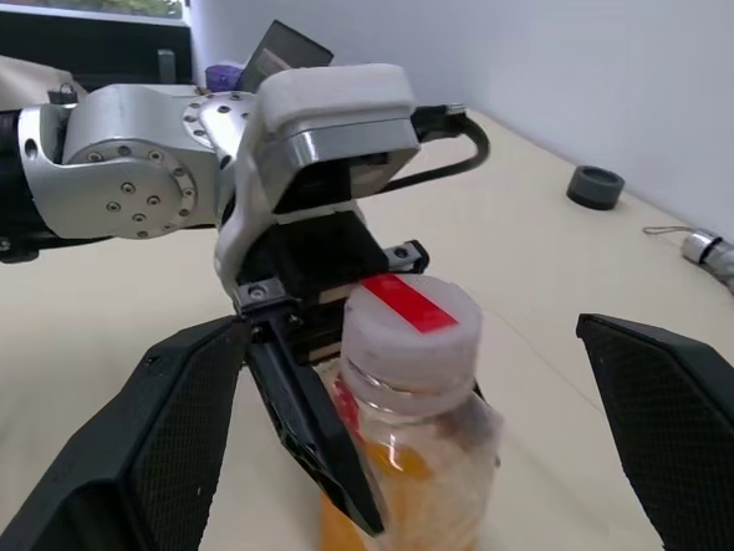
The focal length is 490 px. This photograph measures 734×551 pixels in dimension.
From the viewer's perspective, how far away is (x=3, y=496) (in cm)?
24.4

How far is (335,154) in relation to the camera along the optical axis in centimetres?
13.5

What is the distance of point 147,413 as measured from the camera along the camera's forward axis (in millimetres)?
64

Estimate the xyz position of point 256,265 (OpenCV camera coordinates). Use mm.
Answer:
(-43, -4, 190)

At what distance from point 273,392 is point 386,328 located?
0.049 metres

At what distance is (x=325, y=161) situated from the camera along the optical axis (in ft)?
0.439

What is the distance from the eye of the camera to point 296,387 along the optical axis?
0.154 meters

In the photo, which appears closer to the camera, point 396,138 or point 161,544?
point 161,544

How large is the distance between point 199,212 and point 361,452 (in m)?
0.149

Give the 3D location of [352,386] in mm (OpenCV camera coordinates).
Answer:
(-4, 33, 144)

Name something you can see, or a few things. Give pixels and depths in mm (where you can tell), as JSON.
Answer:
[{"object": "drink", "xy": [390, 526]}, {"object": "cap", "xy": [411, 322], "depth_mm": 138}]

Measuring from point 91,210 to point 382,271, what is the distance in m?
0.139

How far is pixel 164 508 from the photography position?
0.063m

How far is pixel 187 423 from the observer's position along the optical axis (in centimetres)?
7.1

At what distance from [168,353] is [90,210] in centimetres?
17.7

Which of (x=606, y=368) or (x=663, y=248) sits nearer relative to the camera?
(x=606, y=368)

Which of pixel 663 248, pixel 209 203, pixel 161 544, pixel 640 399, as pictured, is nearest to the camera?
pixel 161 544

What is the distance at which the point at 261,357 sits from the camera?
0.163m
